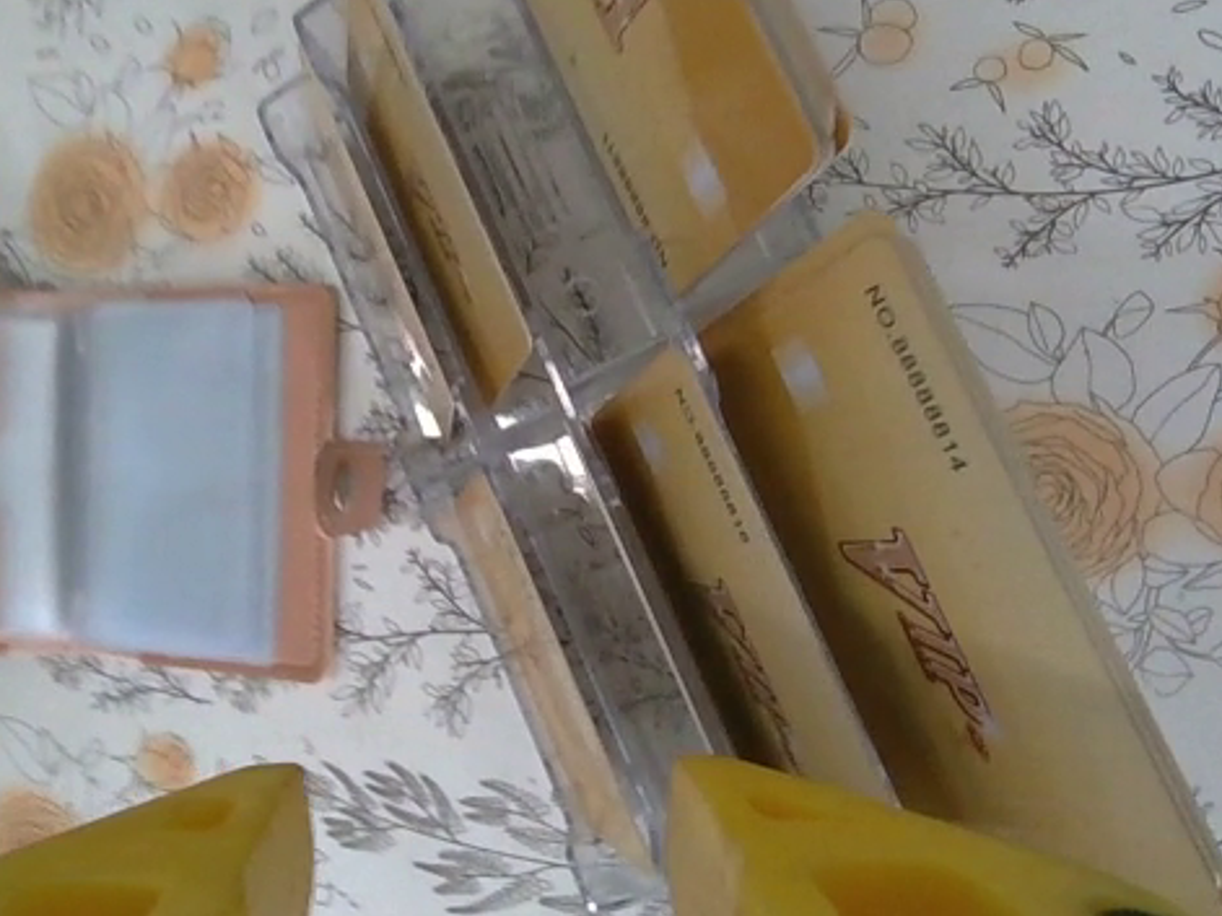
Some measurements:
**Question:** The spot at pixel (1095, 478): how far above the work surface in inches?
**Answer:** Measured up from the work surface, the spot at pixel (1095, 478) is at 0.0 in.

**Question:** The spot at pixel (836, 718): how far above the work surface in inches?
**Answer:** Measured up from the work surface, the spot at pixel (836, 718) is at 3.3 in.

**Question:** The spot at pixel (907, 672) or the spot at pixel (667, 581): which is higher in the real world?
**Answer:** Of the spot at pixel (907, 672) and the spot at pixel (667, 581), the spot at pixel (907, 672) is higher.

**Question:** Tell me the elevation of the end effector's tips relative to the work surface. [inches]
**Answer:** The tool tip's height over the work surface is 6.0 in.

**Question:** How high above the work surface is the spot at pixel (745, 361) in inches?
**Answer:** The spot at pixel (745, 361) is 3.2 in above the work surface.

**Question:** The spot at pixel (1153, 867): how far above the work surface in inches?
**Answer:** Relative to the work surface, the height of the spot at pixel (1153, 867) is 4.2 in.

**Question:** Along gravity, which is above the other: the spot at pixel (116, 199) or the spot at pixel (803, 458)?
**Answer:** Of the spot at pixel (116, 199) and the spot at pixel (803, 458), the spot at pixel (803, 458) is higher.

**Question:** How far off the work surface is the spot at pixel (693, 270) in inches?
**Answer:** The spot at pixel (693, 270) is 3.3 in above the work surface.

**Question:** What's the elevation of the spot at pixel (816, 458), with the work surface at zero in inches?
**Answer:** Measured up from the work surface, the spot at pixel (816, 458) is at 3.4 in.

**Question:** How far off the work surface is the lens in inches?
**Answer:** The camera is 9.4 in above the work surface.

